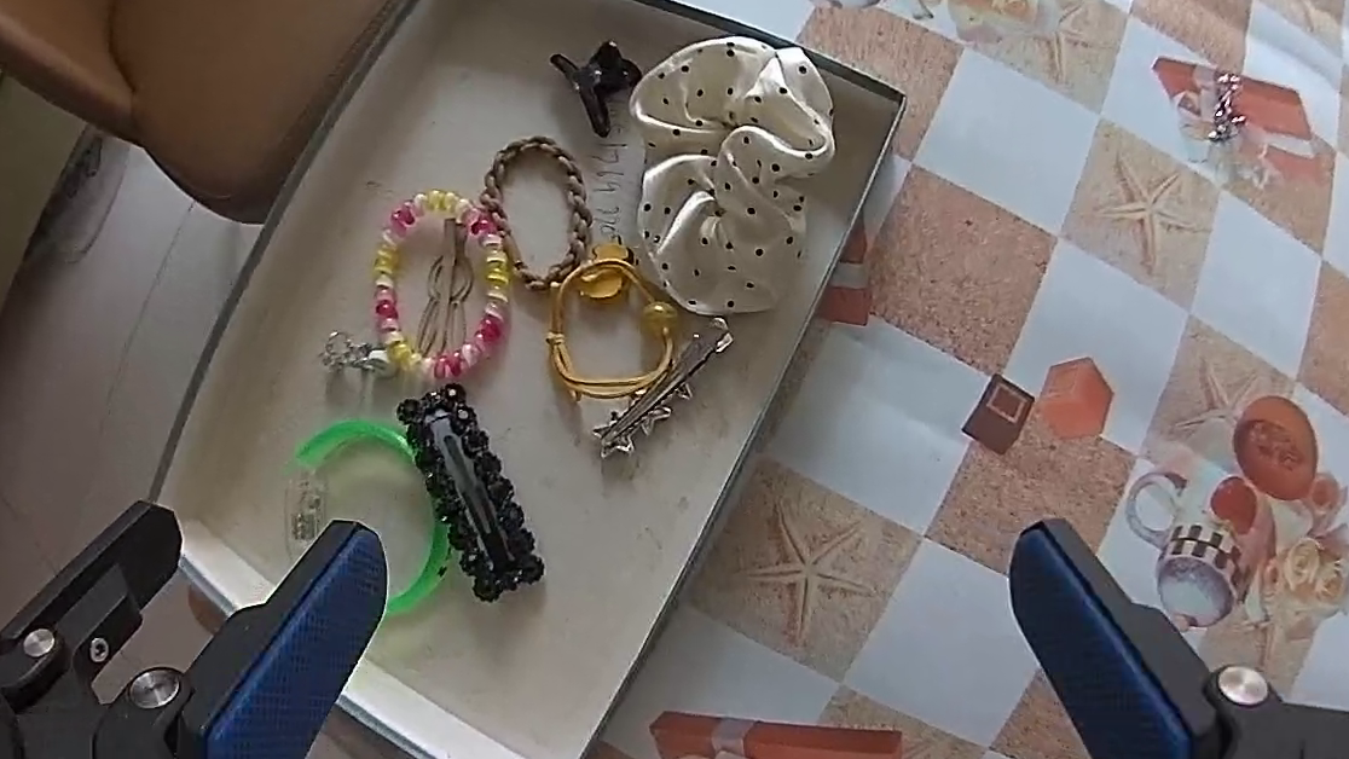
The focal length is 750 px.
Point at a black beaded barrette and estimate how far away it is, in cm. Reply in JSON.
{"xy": [463, 476], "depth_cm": 25.8}
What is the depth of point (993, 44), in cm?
29.2
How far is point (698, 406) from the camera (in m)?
0.269
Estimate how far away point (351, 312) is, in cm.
29.0
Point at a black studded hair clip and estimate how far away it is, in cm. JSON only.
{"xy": [604, 73], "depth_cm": 28.1}
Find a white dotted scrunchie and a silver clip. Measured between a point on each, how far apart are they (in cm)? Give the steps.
White dotted scrunchie: pixel (731, 116), depth ≈ 26.2 cm
Silver clip: pixel (644, 411), depth ≈ 26.3 cm
Gap across the image ≈ 11.0 cm
Depth gap = 26.3 - 26.2 = 0.1 cm
Total distance = √(gap across the image² + depth gap²) = √(11.0² + 0.1²) = 11.0 cm
